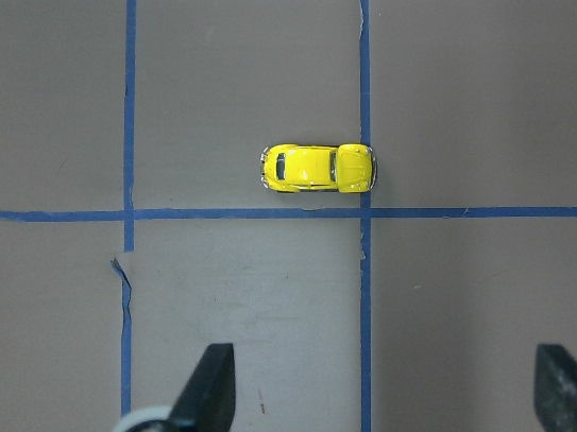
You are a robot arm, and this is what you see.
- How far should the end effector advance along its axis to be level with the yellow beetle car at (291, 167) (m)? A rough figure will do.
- Around 0.31 m forward.
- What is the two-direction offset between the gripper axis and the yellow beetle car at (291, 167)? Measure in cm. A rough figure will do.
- Move 6 cm to the left and 4 cm up.
